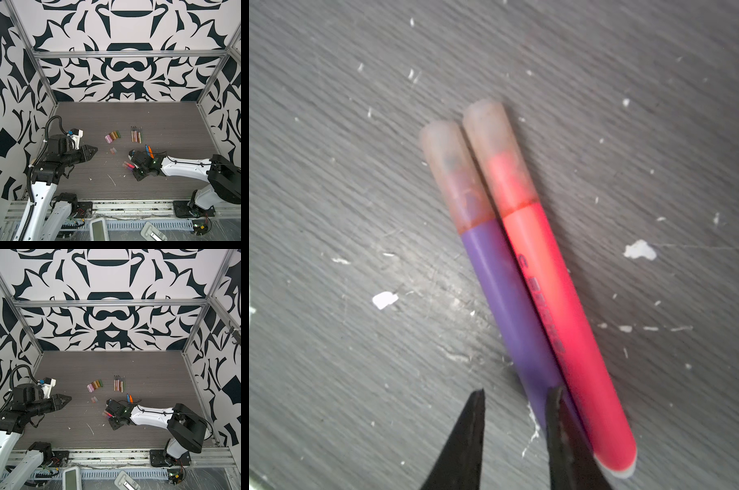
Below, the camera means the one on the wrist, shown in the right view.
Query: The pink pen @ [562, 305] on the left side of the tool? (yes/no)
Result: no
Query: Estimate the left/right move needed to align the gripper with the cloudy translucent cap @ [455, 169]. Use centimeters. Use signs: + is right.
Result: -2.0
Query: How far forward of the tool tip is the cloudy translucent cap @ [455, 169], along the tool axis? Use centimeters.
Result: 3.5
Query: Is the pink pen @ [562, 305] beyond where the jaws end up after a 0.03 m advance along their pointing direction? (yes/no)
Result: no
